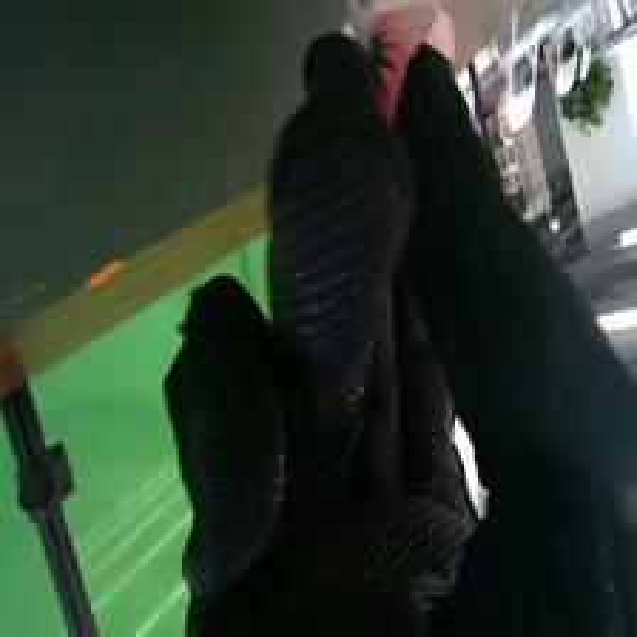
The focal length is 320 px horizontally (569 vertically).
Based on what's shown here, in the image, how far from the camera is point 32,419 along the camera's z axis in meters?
0.301

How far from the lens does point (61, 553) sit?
0.931 ft

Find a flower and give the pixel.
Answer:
(402, 63)

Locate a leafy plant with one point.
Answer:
(587, 95)

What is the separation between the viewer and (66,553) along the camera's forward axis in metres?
0.287

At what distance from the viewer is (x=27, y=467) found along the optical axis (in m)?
0.288
